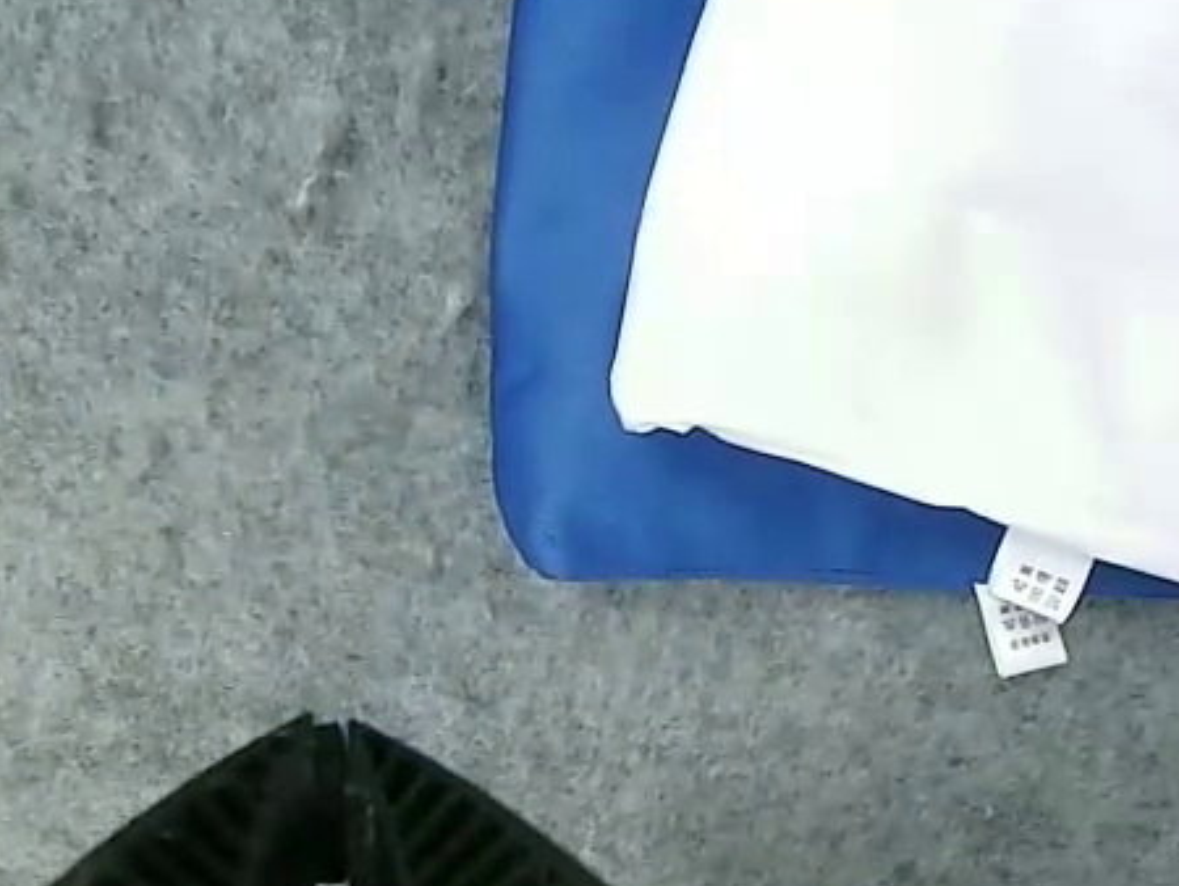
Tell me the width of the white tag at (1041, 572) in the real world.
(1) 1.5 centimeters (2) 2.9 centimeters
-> (1)
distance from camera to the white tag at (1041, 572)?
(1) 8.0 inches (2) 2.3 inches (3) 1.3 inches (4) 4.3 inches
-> (1)
